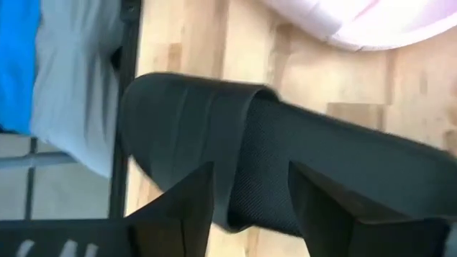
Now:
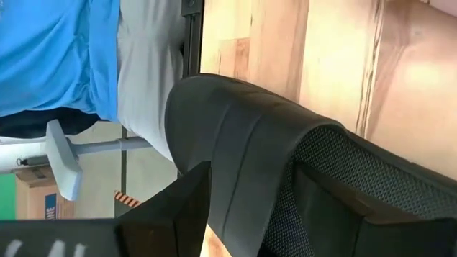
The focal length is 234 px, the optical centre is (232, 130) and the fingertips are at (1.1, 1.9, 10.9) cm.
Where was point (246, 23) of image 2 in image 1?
[178, 31]
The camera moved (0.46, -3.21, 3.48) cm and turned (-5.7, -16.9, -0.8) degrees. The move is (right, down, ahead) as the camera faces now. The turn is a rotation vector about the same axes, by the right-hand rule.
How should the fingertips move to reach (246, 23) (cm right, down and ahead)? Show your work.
Same point in image 1: (178, 31)
Lens distortion: small
Without the rotation = (178, 31) rotated by (5.7, 16.9, 0.8) degrees = (249, 5)
Shift in y = 5 - 23 = -18 px
Pixels from centre = 5 - 130 = -125 px
Depth = (focal length · move down - pixels from centre · move ahead) / shift = (234 · (-3.21) - (-125) · 3.48) / (-18) = (-751.14 - (-435)) / (-18) = -316.14 / (-18) = 17.6 cm
Right of the camera = (x - centre x) · depth / focal length = (246 - 232) · 17.6 / 234 = 1.1 cm
Down from the camera = (y - centre y) · depth / focal length = (23 - 130) · 17.6 / 234 = -8.0 cm
From the fingertips = (right, down, depth) - fingertips = (1.1, -8.0, 17.6) - (1.1, 1.9, 10.9) = (0.0, -9.9, 6.7) cm
Is that point where the fingertips would close? no
